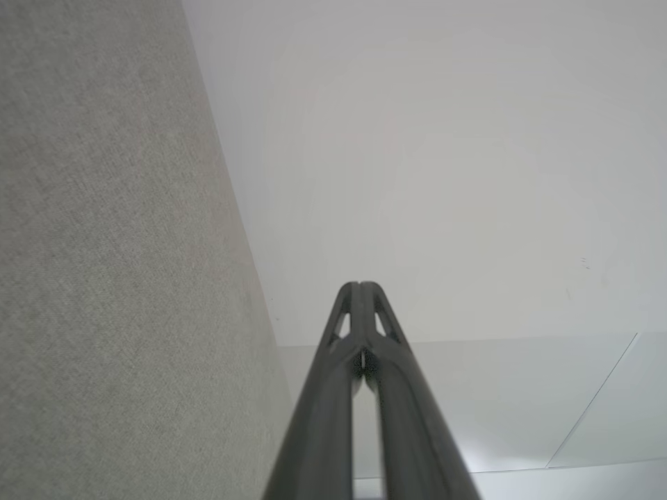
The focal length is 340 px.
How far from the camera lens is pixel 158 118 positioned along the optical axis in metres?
0.24

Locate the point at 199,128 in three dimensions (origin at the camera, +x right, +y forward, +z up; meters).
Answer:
(-0.114, 0.294, 0.103)

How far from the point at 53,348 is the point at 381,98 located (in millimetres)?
368

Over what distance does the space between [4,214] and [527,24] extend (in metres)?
0.46

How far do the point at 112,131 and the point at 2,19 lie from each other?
6.8cm

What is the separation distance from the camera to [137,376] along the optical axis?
0.21 metres

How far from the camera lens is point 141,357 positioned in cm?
21.2

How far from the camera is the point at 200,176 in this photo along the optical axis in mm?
290

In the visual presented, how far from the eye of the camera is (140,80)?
0.22 m

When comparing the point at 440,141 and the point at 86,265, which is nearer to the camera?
the point at 86,265

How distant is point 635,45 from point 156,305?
530 mm

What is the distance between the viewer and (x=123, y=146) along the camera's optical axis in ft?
0.68

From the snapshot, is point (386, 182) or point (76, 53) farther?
point (386, 182)

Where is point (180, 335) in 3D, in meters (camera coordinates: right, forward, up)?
(-0.107, 0.250, -0.060)

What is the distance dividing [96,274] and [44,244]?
0.03m

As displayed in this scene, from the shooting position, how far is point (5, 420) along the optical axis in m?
0.14

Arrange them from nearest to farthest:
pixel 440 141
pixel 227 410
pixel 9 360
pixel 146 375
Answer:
pixel 9 360, pixel 146 375, pixel 227 410, pixel 440 141

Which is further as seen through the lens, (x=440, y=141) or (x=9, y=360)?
(x=440, y=141)

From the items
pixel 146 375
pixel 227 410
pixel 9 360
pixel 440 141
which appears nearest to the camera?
pixel 9 360

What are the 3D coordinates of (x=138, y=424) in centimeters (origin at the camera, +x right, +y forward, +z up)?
(-11.4, 20.9, -10.3)

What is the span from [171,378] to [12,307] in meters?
0.12

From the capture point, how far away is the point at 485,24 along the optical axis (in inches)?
13.47

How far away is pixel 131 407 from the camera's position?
0.20m
